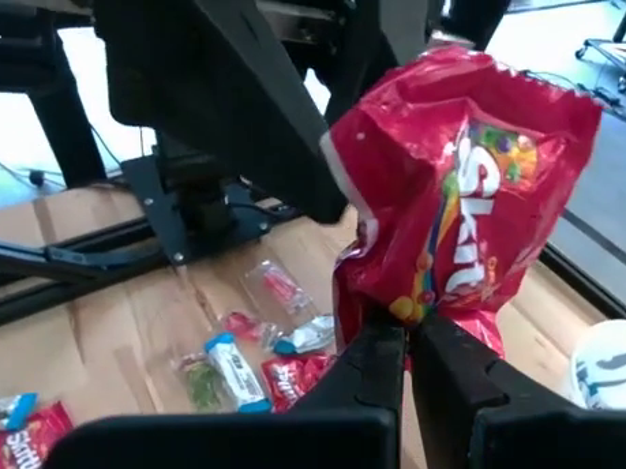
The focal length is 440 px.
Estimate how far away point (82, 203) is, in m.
0.578
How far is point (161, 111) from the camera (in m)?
0.120
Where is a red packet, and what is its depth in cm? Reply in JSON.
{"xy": [398, 310], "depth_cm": 9.4}
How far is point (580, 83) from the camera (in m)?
3.068
